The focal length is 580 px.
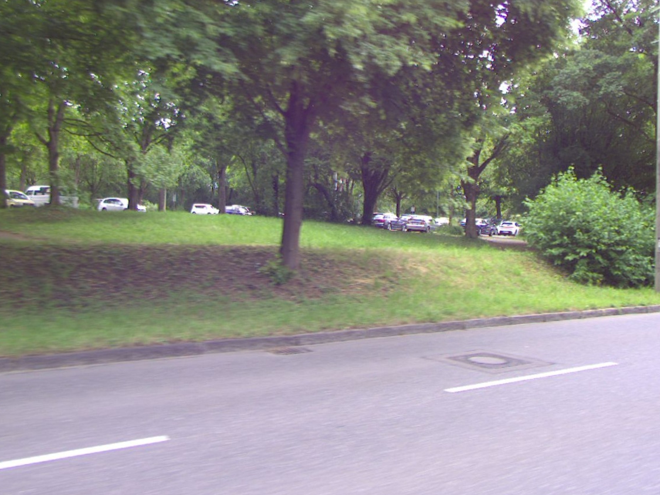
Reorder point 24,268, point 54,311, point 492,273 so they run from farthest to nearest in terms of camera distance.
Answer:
point 492,273
point 24,268
point 54,311

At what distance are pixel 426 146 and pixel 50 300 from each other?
27.9ft

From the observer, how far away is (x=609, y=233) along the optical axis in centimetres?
1799

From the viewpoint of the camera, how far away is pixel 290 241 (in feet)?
42.0

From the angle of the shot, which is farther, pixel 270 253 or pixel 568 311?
pixel 270 253

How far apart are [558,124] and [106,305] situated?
25321 mm

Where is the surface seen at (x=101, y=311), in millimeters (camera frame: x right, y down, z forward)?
(-3578, 958, 8823)

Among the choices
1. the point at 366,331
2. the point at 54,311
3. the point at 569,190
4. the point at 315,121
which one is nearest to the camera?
the point at 54,311

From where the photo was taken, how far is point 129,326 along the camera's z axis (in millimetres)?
7869

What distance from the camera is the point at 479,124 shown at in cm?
1276

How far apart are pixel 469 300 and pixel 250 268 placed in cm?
470

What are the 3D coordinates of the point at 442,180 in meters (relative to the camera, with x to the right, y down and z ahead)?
(2.91, -1.70, 15.31)

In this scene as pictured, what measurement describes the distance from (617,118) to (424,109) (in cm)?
1574

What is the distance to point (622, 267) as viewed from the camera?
1794cm

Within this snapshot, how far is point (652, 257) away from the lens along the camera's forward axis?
1637cm

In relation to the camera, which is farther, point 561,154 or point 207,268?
point 561,154

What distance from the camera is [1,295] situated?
9.28 m

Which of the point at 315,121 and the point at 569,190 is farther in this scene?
the point at 569,190

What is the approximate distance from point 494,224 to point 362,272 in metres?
52.9

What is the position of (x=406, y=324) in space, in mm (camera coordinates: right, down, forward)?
(1294, 1270, 10060)

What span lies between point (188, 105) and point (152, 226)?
9539 mm

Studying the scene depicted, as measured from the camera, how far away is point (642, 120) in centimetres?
2741

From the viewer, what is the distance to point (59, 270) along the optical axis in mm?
10696
